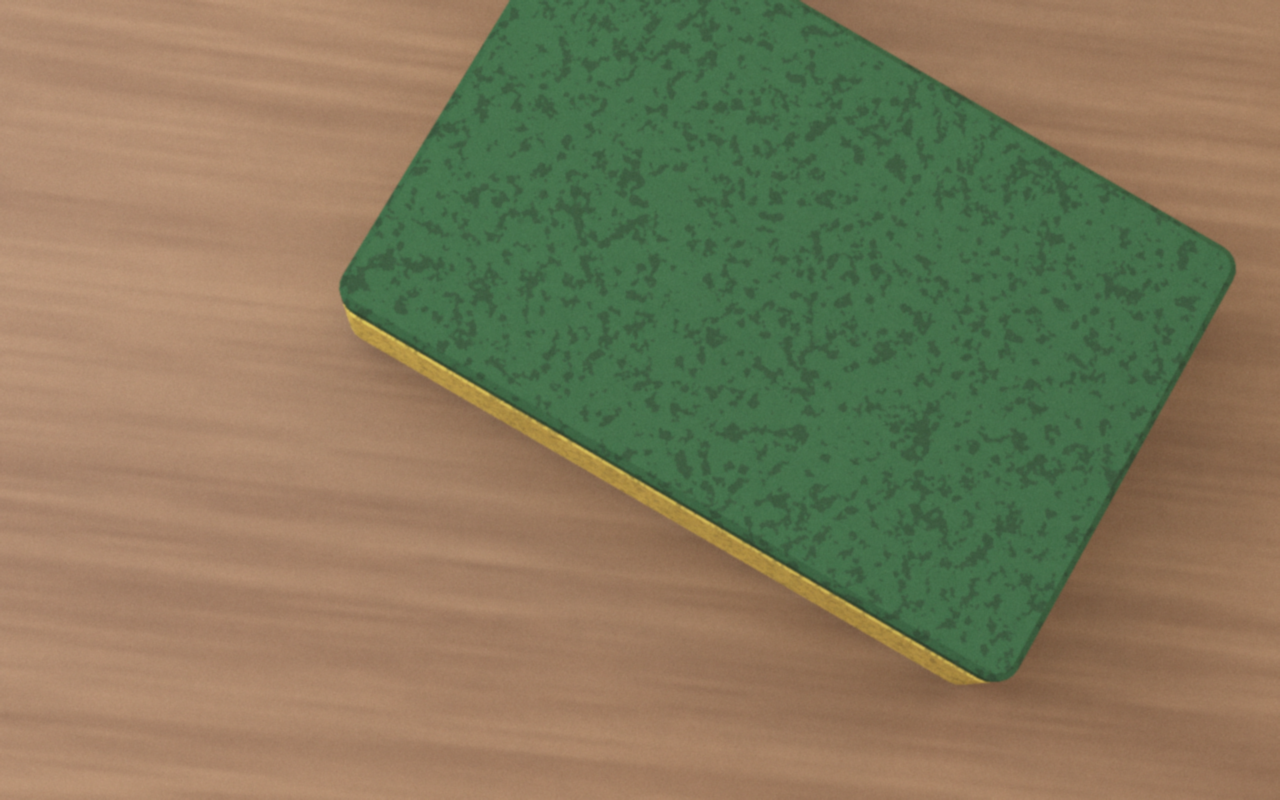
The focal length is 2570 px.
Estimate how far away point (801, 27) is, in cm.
33.5
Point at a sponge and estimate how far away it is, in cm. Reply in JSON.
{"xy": [793, 305], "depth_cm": 33.0}
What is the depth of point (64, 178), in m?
0.355
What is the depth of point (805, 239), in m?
0.331
